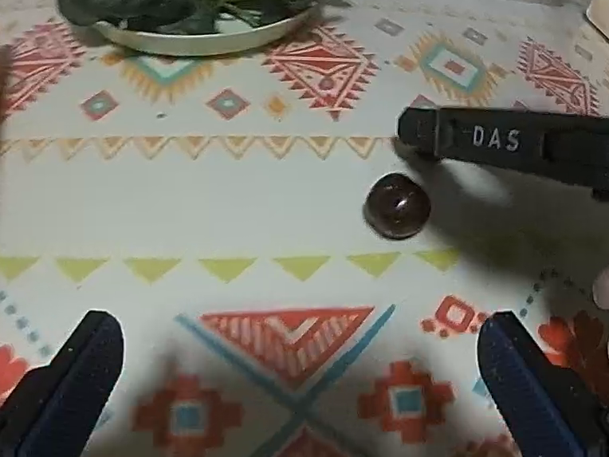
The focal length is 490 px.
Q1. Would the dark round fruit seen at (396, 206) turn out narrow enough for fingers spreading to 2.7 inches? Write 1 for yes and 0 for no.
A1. 1

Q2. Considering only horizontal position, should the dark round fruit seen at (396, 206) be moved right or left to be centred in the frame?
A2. left

